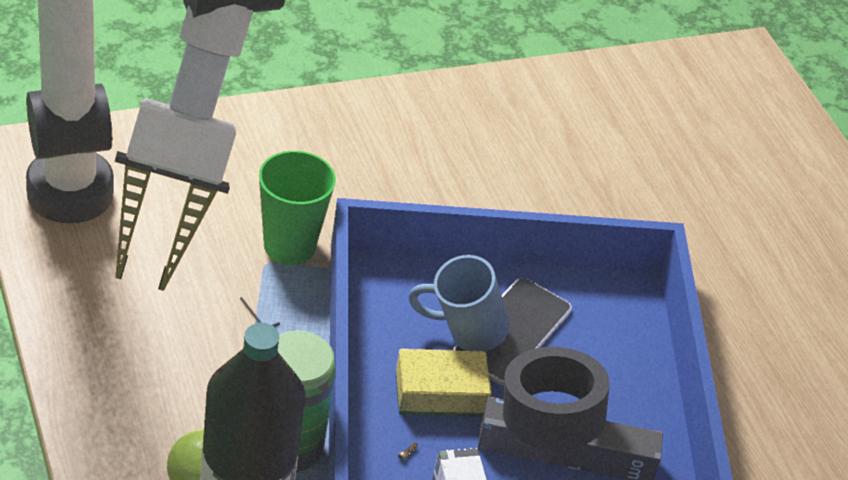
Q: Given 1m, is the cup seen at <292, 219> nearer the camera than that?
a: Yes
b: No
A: b: No
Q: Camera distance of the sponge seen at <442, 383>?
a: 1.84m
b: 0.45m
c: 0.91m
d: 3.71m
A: a: 1.84m
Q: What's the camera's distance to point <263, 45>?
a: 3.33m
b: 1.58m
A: a: 3.33m
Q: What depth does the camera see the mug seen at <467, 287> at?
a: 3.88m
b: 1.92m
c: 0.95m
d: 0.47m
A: b: 1.92m
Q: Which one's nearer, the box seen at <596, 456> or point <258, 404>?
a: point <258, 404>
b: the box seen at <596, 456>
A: a: point <258, 404>
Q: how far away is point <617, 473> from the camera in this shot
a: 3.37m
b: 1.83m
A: b: 1.83m
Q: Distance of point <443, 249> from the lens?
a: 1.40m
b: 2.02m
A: b: 2.02m
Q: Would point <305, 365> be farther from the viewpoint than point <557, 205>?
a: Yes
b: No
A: b: No
